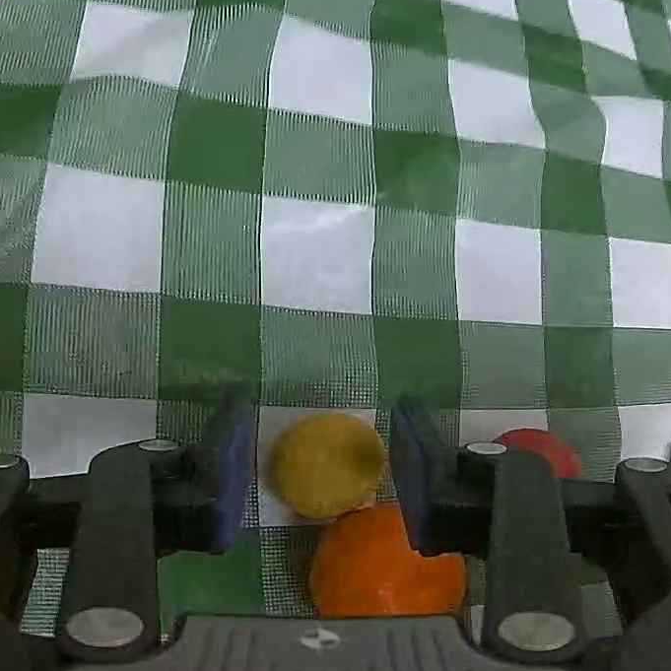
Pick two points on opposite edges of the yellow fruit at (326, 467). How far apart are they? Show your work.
Real size ≈ 2.4 cm
Edges: (304, 418), (346, 509)
Size in the image = √((346 - 304)² + (509 - 418)²) = 100 px
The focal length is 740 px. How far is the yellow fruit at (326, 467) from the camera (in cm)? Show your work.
Depth = focal length × real size / size in the image = 740 × 2.4 / 100 = 17.8 cm
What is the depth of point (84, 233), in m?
0.180
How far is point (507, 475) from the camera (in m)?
0.095
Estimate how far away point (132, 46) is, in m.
0.202
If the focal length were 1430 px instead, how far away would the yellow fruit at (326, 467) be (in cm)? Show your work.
Depth = focal length × real size / size in the image = 1430 × 2.4 / 100 = 34.3 cm
